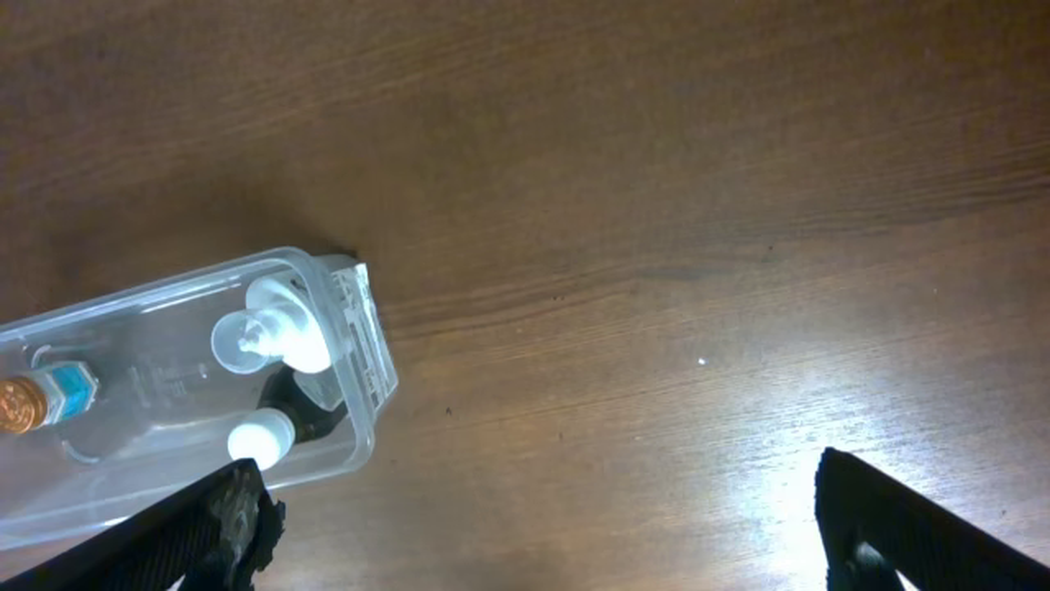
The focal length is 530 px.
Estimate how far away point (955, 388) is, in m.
0.37
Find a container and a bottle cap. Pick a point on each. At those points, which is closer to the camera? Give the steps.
Container: at (92, 467), depth ≈ 43.2 cm
Bottle cap: at (260, 440), depth ≈ 28.9 cm
Depths: 28.9 < 43.2
Closer: bottle cap
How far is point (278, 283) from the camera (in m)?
0.29
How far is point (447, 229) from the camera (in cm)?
37.9
